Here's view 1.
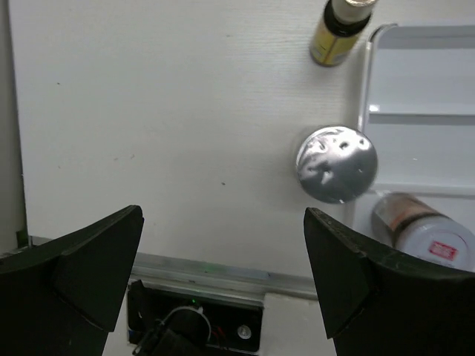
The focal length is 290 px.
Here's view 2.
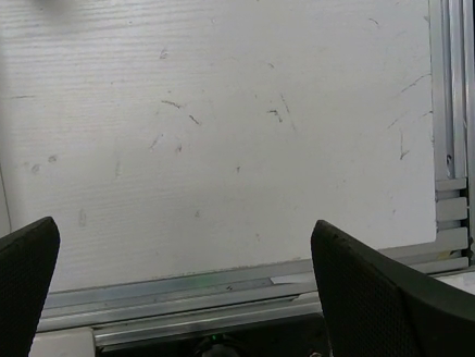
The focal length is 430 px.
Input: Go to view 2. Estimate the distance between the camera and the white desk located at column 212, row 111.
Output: 346 mm.
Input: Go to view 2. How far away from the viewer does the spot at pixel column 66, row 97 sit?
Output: 318 mm.
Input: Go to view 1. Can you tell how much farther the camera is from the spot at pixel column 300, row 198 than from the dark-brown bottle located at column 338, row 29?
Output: 139 mm.
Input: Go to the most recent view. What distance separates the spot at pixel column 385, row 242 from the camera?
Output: 392 mm.
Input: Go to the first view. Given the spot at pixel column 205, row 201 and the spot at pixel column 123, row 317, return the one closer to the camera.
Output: The spot at pixel column 205, row 201.
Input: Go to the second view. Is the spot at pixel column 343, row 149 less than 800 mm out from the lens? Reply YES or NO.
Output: YES.
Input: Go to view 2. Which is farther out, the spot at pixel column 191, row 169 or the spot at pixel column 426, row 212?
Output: The spot at pixel column 426, row 212.
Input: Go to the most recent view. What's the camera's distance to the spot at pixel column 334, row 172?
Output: 375 mm.
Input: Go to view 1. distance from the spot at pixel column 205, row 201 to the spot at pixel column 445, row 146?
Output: 286 mm.
